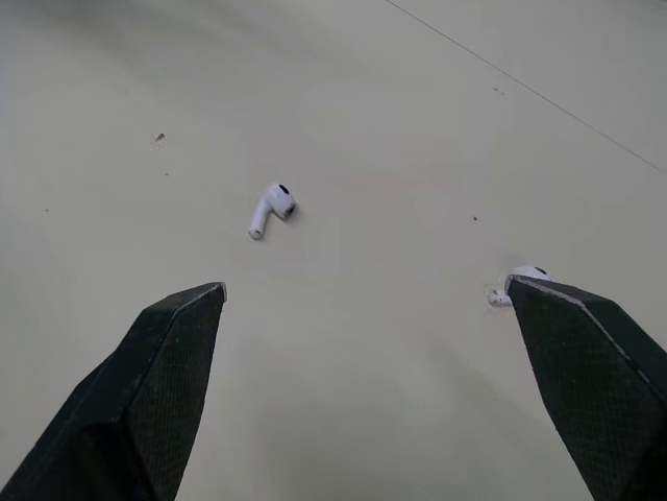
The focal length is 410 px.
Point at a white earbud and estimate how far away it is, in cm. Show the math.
Position in the image: (276, 200)
Endpoints: (249, 231), (288, 192)
Span in the image = sqrt((288 - 249)^2 + (231 - 192)^2) = 55 px
Real span ≈ 2.8 cm
Depth = focal length * real span / span in the image = 410 * 2.8 / 55 = 20.9 cm
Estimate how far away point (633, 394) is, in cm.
6.0
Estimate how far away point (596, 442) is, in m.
0.068
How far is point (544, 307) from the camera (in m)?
0.086
